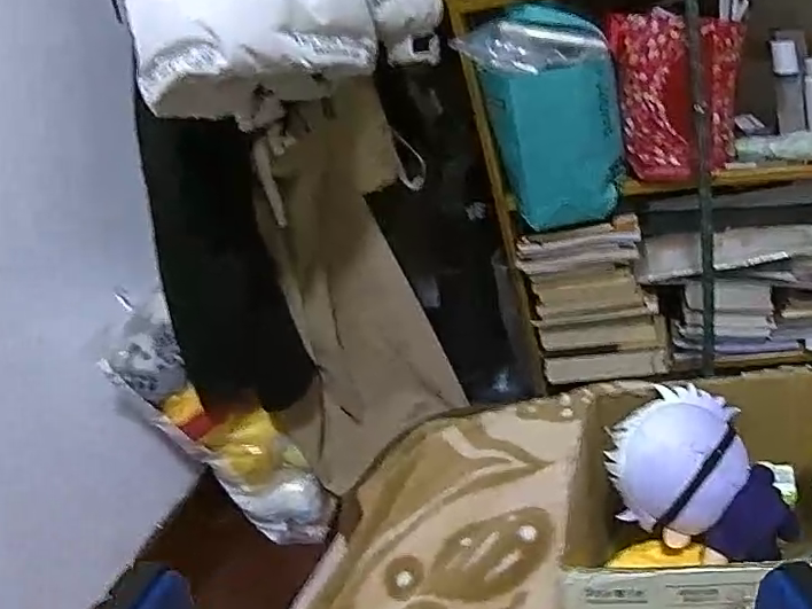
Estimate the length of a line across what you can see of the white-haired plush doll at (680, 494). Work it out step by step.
True span ≈ 6.8 cm
Edges: (635, 522), (748, 454)
Span in the image = sqrt((748 - 635)^2 + (522 - 454)^2) = 132 px
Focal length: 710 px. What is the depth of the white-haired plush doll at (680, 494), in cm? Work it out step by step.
Depth = focal length * true span / span in the image = 710 * 6.8 / 132 = 36.6 cm
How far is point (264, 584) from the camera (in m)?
1.153
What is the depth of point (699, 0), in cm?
87.8
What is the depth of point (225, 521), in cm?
128.7
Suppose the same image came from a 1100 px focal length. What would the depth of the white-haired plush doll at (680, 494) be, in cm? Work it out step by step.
Depth = focal length * true span / span in the image = 1100 * 6.8 / 132 = 56.7 cm
